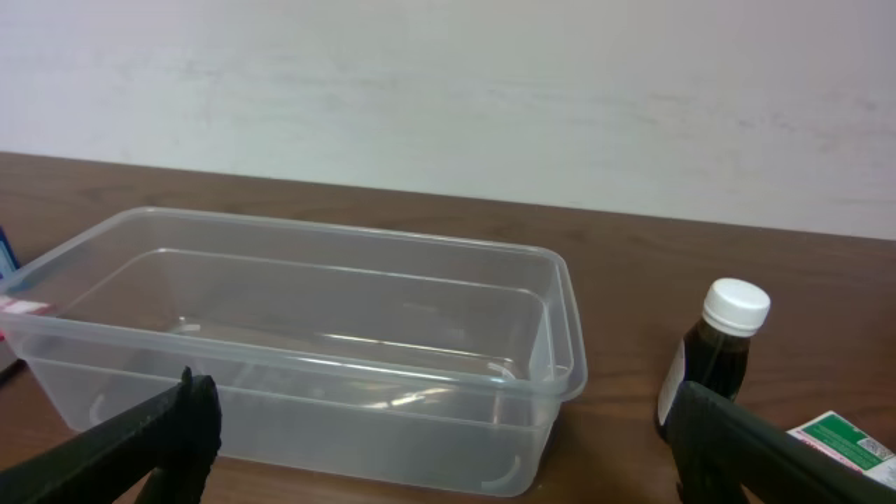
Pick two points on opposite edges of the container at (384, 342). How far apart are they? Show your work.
Actual size ≈ 15.3 cm
Opposite edges: (278, 464), (305, 223)
Apparent size = √((305 − 278)² + (464 − 223)²) = 243 px
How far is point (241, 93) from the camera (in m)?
0.592
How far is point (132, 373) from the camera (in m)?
0.230
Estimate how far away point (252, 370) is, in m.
0.215
